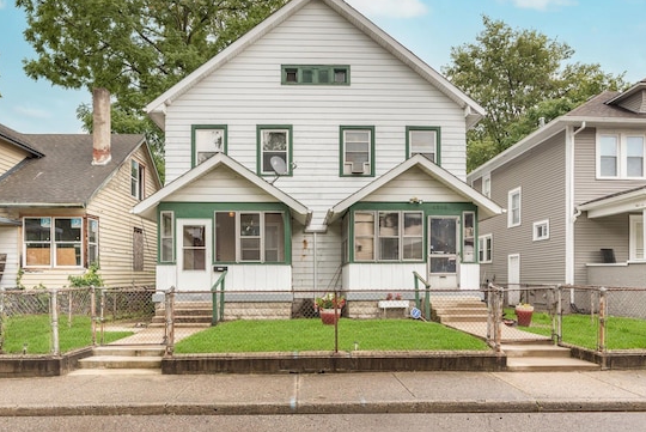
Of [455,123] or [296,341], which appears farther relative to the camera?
[455,123]

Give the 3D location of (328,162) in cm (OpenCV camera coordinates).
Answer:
(17, -172, 1588)

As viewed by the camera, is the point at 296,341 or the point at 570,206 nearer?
the point at 296,341

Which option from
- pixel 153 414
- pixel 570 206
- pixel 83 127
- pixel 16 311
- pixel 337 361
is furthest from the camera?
pixel 83 127

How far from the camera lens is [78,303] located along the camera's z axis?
15916 mm

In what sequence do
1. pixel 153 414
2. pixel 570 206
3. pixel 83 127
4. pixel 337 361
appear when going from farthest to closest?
pixel 83 127
pixel 570 206
pixel 337 361
pixel 153 414

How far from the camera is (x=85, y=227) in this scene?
17.4 m

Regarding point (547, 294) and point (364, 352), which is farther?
point (547, 294)

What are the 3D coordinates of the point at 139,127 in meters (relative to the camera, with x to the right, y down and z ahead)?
(-9.92, -4.79, 26.70)

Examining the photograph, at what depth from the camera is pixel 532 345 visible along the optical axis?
10.2 m

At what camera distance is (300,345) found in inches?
365

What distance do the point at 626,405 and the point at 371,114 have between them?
11.0 meters

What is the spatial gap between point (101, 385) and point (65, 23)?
24.8 m

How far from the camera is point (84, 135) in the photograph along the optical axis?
869 inches

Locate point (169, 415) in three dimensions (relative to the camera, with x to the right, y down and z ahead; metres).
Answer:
(-2.05, 2.65, 6.67)

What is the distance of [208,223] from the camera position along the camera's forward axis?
13677 mm

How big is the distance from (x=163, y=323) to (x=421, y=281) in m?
6.82

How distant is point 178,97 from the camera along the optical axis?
15.6 m

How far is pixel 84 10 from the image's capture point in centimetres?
2544

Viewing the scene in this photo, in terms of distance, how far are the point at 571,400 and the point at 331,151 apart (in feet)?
34.3

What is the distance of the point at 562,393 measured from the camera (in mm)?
7411

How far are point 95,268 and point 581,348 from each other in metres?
15.1

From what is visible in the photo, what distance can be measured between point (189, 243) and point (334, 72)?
7.10 m
